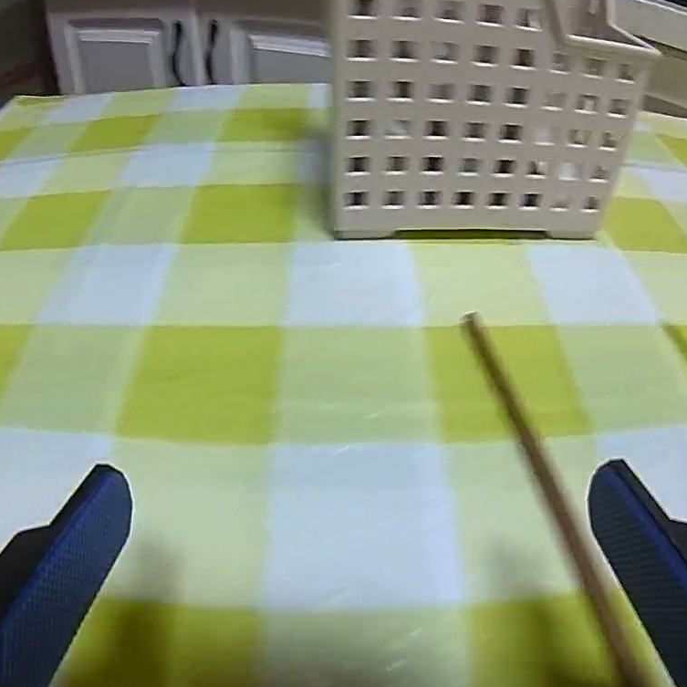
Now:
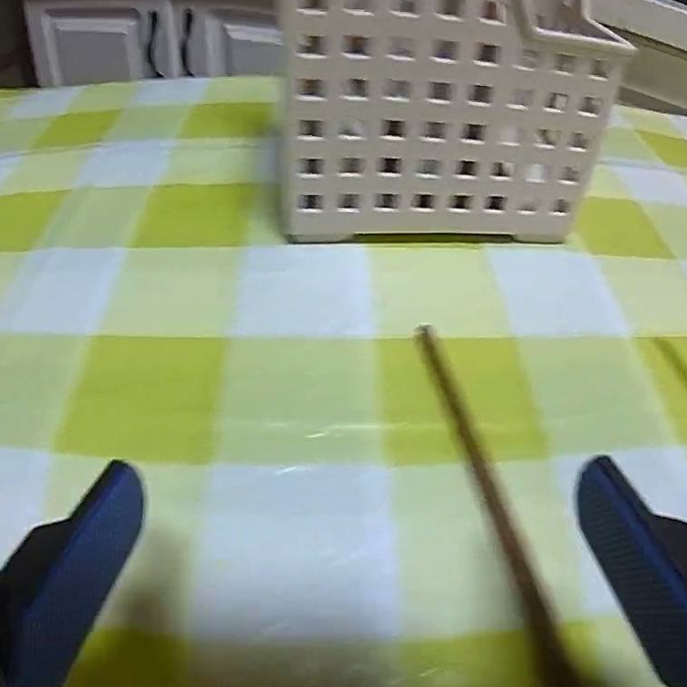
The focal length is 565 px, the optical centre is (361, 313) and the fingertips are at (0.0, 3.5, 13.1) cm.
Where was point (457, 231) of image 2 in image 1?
[495, 227]
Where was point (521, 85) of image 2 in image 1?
[554, 88]
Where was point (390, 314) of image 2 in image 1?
[436, 304]
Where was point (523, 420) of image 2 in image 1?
[565, 400]
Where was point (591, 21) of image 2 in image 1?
[616, 27]
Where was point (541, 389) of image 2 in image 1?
[581, 372]
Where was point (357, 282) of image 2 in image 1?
[402, 275]
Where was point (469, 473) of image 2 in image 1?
[518, 449]
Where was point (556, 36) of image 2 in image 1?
[587, 41]
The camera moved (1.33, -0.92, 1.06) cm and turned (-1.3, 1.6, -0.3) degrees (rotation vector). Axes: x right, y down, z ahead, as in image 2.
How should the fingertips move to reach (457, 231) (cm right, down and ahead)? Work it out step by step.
In image 1: (495, 227)
Lens distortion: too large to triangulate
Depth ≈ 26.2 cm
Right of the camera ≈ 4.6 cm
Down from the camera ≈ -3.9 cm
Offset = (right, down, depth) - fingertips = (4.6, -3.9, 26.2) - (0.0, 3.5, 13.1) = (4.6, -7.4, 13.1) cm
If I closed now, would that point be between the fingertips? no
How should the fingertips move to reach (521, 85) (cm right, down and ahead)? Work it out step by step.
In image 1: (554, 88)
Lens distortion: too large to triangulate
Depth ≈ 20.9 cm
Right of the camera ≈ 6.5 cm
Down from the camera ≈ -9.3 cm
Offset = (right, down, depth) - fingertips = (6.5, -9.3, 20.9) - (0.0, 3.5, 13.1) = (6.5, -12.8, 7.8) cm
If I closed now, would that point be between the fingertips? no
